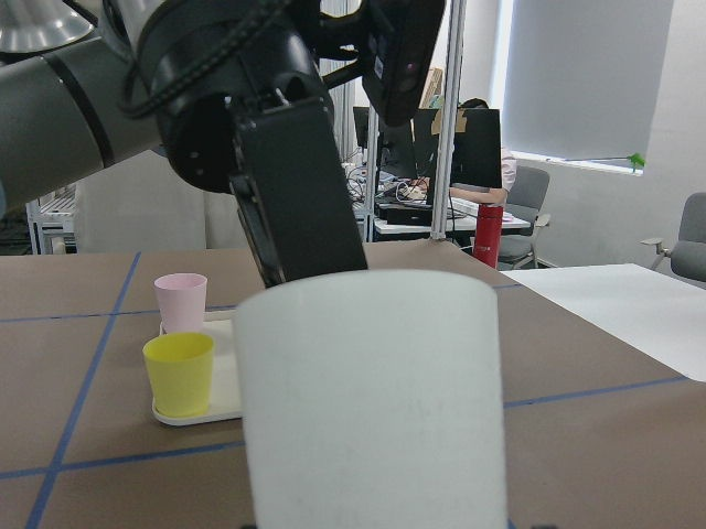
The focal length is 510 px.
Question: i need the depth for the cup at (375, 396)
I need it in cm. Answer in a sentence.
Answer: Measured from the camera, the cup at (375, 396) is 11.0 centimeters away.

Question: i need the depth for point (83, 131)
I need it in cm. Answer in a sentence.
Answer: Measured from the camera, point (83, 131) is 26.5 centimeters away.

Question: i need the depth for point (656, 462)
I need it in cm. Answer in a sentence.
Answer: Measured from the camera, point (656, 462) is 53.9 centimeters away.

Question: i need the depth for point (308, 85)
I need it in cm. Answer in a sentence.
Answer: Measured from the camera, point (308, 85) is 19.5 centimeters away.

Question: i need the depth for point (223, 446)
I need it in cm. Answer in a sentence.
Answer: Measured from the camera, point (223, 446) is 54.4 centimeters away.

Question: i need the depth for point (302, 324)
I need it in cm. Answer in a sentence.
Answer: Measured from the camera, point (302, 324) is 11.5 centimeters away.

